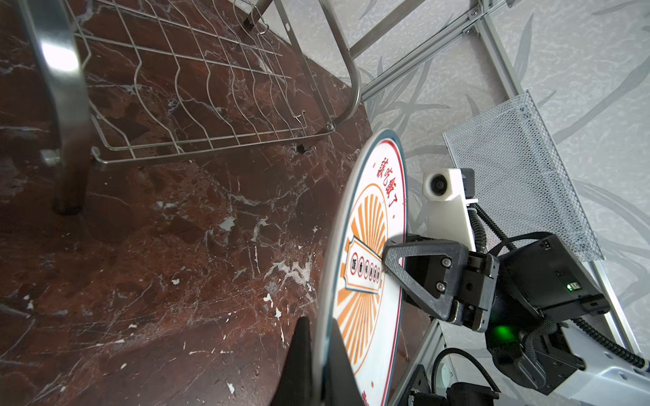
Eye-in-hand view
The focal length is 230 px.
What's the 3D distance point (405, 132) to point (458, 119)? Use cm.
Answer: 15.5 centimetres
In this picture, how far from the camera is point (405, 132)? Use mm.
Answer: 755 millimetres
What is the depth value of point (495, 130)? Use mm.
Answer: 572 millimetres
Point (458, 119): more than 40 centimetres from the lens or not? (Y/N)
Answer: Y
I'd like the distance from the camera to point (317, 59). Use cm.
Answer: 62.9 centimetres
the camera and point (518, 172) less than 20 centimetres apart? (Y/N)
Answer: N
